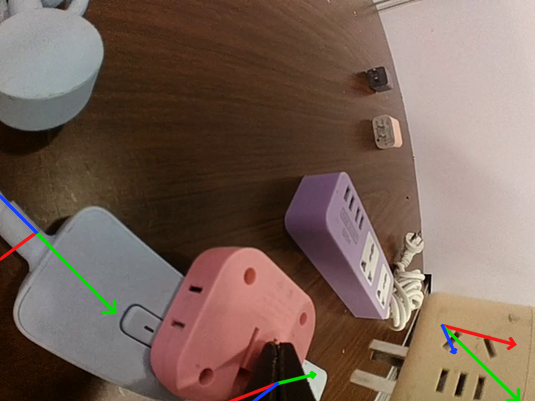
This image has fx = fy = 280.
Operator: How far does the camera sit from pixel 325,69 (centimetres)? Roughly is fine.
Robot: 25 centimeters
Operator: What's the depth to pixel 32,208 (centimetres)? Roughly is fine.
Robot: 7 centimeters
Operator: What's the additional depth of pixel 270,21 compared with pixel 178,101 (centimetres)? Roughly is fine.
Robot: 6 centimeters
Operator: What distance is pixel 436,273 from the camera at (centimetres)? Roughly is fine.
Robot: 61 centimeters
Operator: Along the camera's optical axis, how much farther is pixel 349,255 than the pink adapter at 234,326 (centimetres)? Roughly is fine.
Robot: 10 centimeters
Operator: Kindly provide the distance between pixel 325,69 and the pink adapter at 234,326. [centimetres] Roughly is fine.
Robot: 25 centimeters
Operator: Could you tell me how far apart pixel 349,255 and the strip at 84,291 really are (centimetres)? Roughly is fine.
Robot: 16 centimeters
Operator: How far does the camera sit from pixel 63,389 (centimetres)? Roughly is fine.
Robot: 7 centimeters
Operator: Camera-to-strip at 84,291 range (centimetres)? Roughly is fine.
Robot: 6 centimeters
